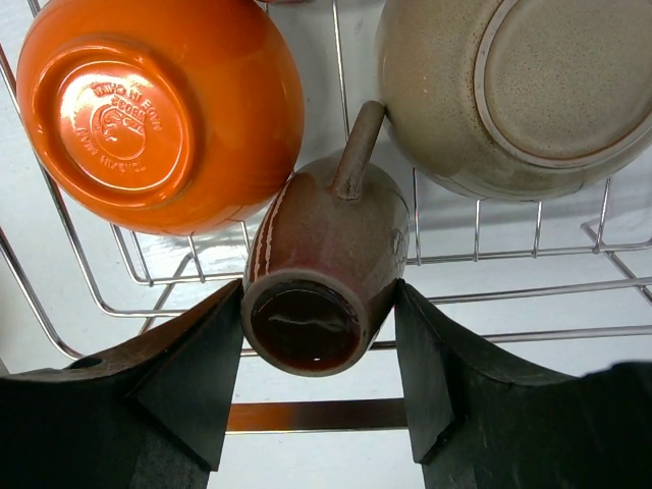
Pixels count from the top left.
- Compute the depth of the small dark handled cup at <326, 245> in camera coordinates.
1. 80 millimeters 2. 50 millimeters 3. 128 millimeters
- 3
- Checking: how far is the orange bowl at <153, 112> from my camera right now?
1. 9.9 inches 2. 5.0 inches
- 2
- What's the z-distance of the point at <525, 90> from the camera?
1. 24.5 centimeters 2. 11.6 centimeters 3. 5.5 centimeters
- 2
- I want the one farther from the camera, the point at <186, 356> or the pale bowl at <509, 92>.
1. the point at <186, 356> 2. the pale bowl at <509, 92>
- 2
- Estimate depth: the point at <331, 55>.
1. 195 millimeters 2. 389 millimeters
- 1
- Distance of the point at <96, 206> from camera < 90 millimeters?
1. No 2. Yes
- 1
